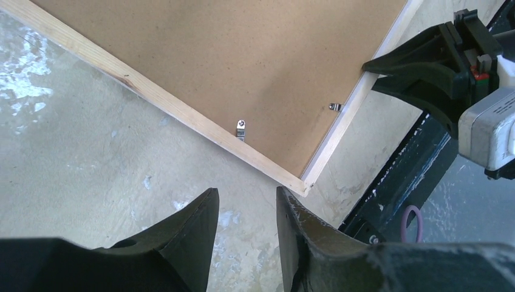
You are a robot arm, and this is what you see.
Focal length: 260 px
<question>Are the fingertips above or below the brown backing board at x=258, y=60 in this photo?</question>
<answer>Below.</answer>
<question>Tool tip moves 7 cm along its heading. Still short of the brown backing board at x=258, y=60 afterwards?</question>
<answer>Yes.</answer>
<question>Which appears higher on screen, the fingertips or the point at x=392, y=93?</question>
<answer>The point at x=392, y=93.</answer>
